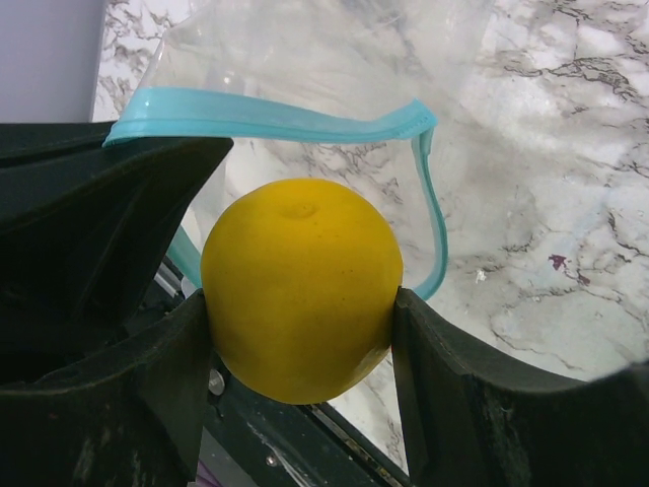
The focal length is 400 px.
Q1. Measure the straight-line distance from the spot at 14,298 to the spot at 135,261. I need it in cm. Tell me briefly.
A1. My estimate is 3.7 cm.

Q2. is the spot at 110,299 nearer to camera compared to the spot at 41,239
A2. No

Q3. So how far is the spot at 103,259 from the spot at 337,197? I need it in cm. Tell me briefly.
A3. It's about 7.4 cm.

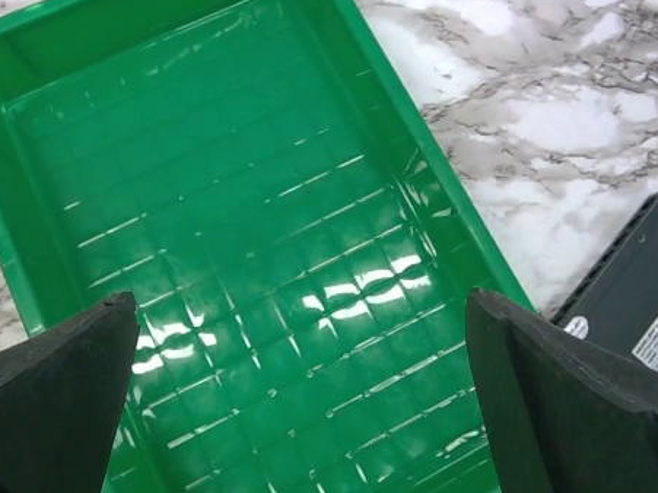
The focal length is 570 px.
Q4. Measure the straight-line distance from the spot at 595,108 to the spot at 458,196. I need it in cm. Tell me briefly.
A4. My estimate is 15.9 cm.

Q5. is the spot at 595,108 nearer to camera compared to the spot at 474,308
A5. No

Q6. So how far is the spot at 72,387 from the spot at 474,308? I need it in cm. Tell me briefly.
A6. It's about 9.4 cm.

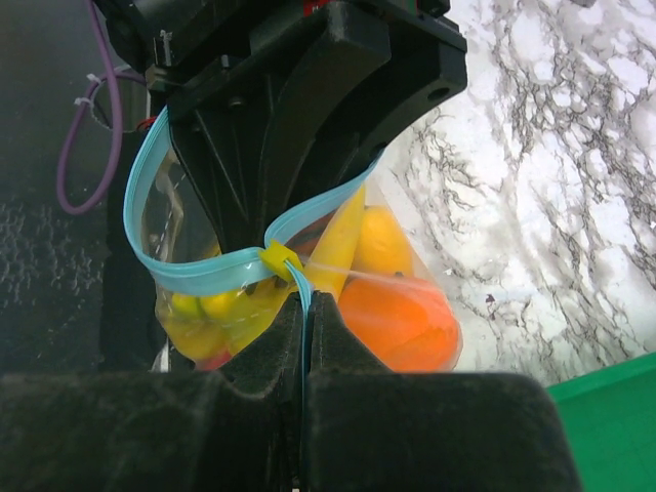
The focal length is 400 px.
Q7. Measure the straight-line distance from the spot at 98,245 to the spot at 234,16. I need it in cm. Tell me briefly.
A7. My estimate is 34.6 cm.

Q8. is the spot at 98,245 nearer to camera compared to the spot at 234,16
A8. No

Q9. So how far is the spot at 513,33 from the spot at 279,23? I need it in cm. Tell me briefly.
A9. It's about 50.3 cm.

